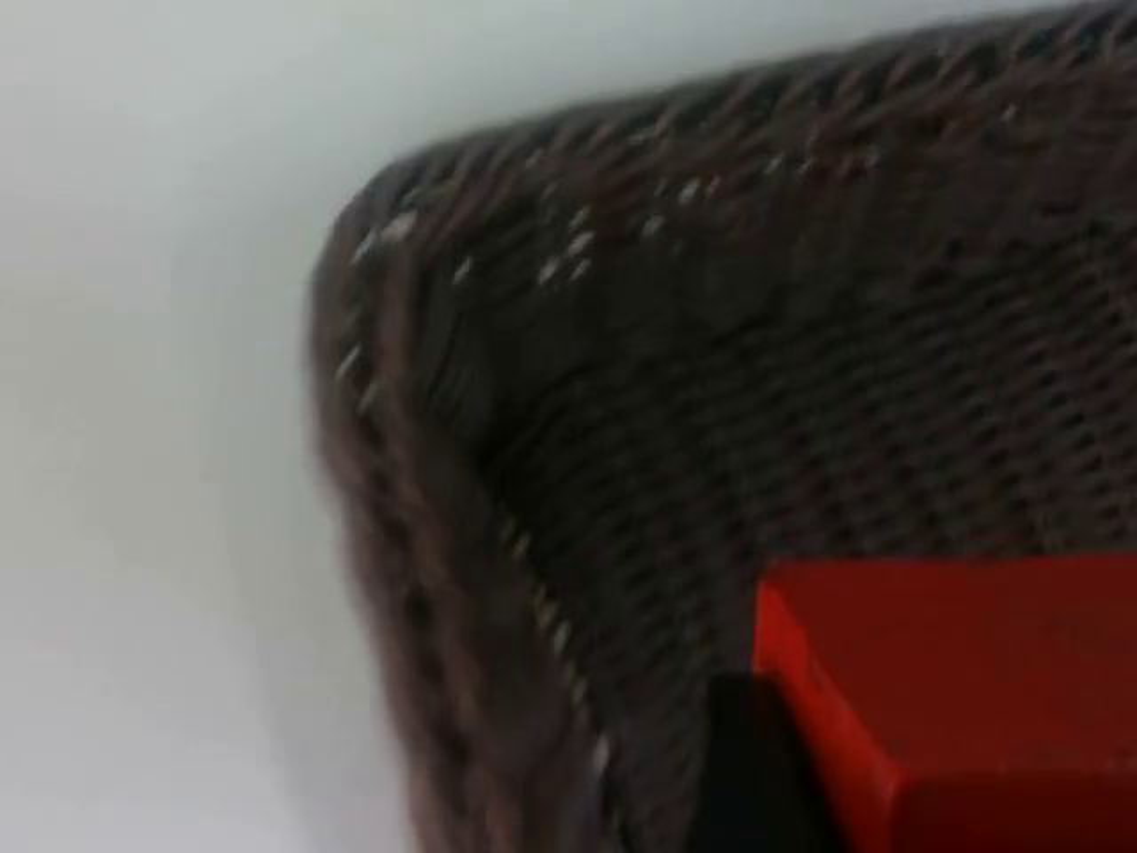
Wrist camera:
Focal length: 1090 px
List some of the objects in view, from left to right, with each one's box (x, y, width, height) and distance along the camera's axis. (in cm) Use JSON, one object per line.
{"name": "dark brown woven basket", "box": [314, 4, 823, 849], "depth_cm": 24.0}
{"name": "red box", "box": [755, 556, 382, 297], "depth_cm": 9.4}

